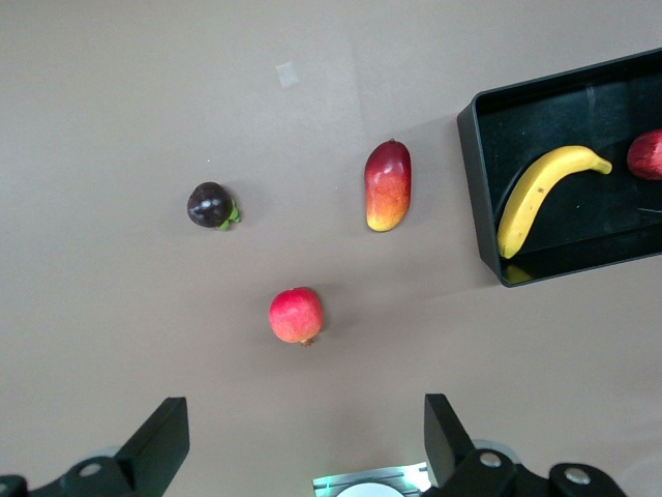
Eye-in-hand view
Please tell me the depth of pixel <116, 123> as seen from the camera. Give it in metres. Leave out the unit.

0.563

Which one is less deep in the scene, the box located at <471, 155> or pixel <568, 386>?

box located at <471, 155>

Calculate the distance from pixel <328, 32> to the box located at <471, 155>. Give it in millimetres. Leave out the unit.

251

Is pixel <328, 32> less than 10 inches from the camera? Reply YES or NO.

NO

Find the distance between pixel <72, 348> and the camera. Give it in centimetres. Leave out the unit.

63.9

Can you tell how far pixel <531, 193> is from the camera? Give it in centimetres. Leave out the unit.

53.2

